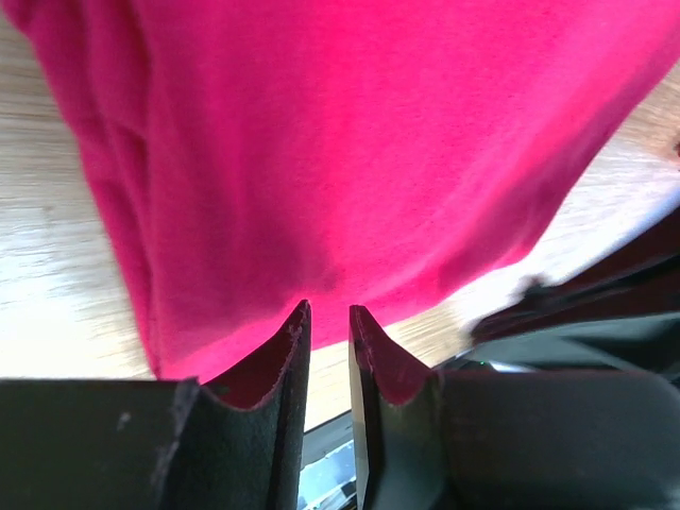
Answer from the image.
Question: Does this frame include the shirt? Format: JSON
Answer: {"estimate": true}

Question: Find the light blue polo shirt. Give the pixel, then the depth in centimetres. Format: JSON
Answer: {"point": null, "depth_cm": null}

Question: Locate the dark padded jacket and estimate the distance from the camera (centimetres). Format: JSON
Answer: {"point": null, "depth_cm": null}

